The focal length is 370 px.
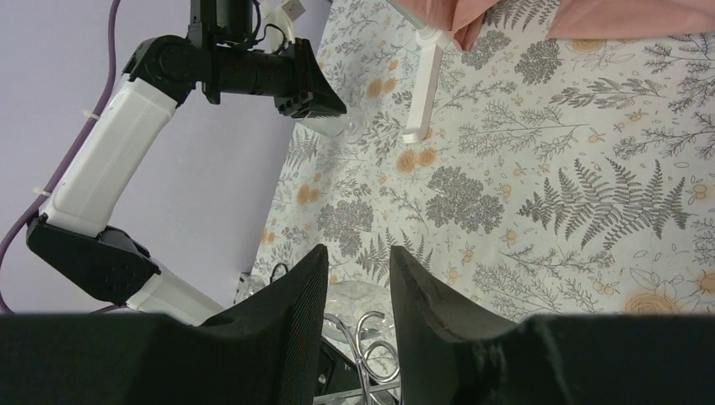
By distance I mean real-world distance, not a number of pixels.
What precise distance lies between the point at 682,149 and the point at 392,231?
36.5cm

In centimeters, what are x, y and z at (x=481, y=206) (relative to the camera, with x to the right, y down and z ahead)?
(16.1, -0.1, 48.5)

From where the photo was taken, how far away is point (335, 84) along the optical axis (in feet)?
2.57

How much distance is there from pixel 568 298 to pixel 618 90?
0.23 meters

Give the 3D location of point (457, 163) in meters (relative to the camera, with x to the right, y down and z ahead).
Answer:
(0.138, -0.062, 0.524)

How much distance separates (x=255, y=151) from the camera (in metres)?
0.87

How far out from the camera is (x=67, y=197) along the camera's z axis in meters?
0.38

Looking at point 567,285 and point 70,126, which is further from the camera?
point 70,126

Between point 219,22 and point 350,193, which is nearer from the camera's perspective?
point 219,22

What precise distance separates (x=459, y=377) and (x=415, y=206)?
517mm

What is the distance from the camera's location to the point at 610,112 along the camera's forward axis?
396mm

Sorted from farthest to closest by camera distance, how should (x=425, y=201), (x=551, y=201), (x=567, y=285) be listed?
(x=425, y=201), (x=551, y=201), (x=567, y=285)

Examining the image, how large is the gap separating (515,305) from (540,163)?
0.17m

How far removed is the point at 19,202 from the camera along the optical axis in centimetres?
61.7

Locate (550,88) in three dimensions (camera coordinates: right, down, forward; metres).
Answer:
(0.235, -0.147, 0.449)

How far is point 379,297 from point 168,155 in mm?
520

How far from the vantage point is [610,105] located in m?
0.40

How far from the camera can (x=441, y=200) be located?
20.95 inches

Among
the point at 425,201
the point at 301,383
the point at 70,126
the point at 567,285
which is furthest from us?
the point at 70,126

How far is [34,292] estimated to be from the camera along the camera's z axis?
2.132 feet

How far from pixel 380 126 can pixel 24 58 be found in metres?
0.59

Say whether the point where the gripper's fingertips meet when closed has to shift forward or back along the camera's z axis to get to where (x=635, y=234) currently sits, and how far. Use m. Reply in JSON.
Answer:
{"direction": "forward", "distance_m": 0.210}

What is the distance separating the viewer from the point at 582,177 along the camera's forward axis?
0.40 metres

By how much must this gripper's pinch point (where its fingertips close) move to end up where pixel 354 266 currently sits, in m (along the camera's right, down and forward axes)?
(-0.010, 0.085, 0.483)

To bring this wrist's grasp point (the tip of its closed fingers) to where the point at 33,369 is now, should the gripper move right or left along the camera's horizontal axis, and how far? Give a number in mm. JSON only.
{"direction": "left", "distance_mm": 27}

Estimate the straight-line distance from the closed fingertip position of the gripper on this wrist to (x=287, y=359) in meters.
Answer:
0.08

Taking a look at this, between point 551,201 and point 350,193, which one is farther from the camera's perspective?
point 350,193
